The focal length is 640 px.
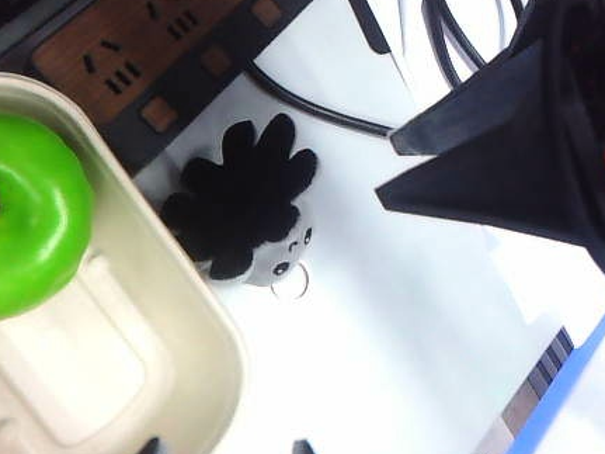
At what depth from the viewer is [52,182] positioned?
22.8 cm

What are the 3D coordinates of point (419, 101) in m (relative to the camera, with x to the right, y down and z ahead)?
(0.078, -0.084, 0.426)

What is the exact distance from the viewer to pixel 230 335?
0.282m

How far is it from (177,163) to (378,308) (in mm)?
149

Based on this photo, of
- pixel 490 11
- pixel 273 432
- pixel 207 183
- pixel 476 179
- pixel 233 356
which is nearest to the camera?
pixel 476 179

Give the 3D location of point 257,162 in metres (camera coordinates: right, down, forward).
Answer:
(-0.022, -0.031, 0.305)

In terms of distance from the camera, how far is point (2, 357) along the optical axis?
0.278 m

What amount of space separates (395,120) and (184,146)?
0.149 metres

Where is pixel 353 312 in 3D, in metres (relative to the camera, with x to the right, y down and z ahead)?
(0.030, 0.050, 0.378)

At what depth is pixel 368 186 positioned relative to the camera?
0.396 metres

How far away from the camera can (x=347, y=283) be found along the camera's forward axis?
14.91 inches

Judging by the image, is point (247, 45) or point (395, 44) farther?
point (395, 44)

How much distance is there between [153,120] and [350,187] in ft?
0.457

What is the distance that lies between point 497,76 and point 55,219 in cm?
17.4

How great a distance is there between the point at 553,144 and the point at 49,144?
0.174 m

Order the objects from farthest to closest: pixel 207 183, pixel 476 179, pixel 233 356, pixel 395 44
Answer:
pixel 395 44, pixel 207 183, pixel 233 356, pixel 476 179

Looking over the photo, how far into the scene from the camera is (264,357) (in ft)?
1.132

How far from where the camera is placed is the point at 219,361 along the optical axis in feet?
0.948

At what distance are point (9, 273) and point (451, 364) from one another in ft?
0.924

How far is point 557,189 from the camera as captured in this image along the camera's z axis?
0.668ft

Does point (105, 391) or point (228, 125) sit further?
point (228, 125)

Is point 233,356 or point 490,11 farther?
point 490,11

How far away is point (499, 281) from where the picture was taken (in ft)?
1.454
